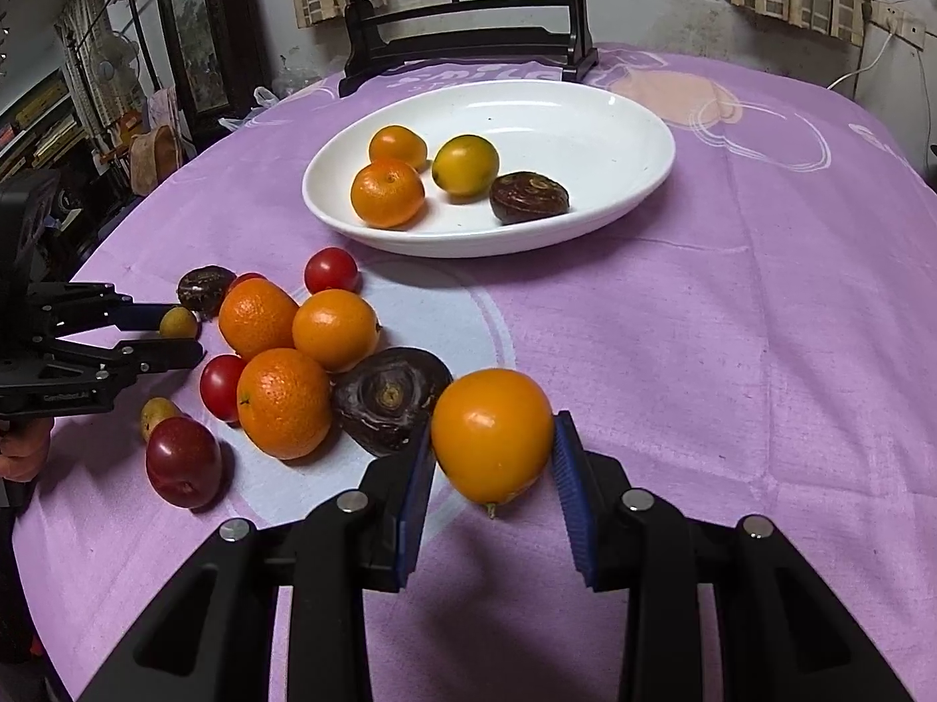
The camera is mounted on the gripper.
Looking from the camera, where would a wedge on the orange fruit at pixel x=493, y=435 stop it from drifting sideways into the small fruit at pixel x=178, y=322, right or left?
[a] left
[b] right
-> [a]
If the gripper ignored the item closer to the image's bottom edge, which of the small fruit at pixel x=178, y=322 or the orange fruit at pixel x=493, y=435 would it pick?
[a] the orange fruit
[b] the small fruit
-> [b]
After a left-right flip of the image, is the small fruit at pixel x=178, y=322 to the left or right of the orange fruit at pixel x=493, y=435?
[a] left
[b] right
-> [b]
